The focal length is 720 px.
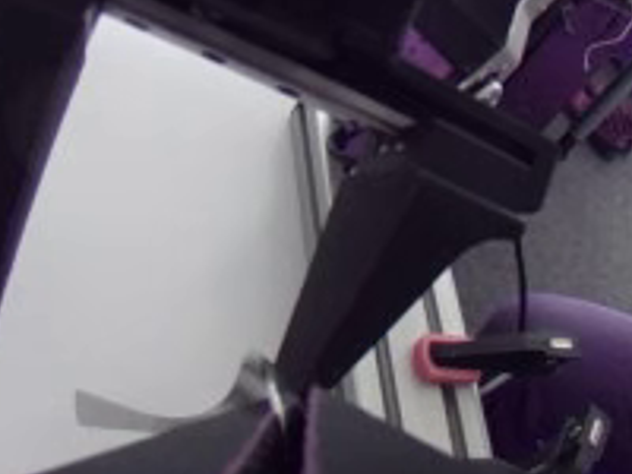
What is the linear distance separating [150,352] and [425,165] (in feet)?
0.84

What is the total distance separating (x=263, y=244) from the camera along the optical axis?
45.5 cm

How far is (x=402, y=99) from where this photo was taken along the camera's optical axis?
167mm

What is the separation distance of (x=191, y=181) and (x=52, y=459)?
0.670ft

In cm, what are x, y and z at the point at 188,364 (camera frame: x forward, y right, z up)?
(38.5, -7.0, -7.0)

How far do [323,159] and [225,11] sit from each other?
1.064ft

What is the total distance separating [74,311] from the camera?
14.67 inches

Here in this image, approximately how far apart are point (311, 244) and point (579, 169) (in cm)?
178.3

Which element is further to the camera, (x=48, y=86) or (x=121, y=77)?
(x=121, y=77)

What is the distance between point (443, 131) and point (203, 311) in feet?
0.88

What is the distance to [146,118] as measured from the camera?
47.1cm

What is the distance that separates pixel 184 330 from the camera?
0.40m

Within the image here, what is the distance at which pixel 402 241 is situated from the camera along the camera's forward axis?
16.0 centimetres

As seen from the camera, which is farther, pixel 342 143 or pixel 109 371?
pixel 342 143

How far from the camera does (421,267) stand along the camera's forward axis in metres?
0.16

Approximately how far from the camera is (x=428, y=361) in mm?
395

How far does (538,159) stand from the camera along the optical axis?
17.8 centimetres

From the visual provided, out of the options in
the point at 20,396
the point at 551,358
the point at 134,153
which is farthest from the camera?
the point at 134,153

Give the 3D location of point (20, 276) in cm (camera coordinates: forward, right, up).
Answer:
(36.8, -16.1, -2.2)

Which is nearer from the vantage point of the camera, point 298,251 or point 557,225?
point 298,251

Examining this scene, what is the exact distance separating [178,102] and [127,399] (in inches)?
8.80

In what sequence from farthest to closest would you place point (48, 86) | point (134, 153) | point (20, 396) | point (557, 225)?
point (557, 225) → point (134, 153) → point (20, 396) → point (48, 86)

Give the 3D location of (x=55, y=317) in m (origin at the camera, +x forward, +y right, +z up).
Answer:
(0.364, -0.139, -0.043)
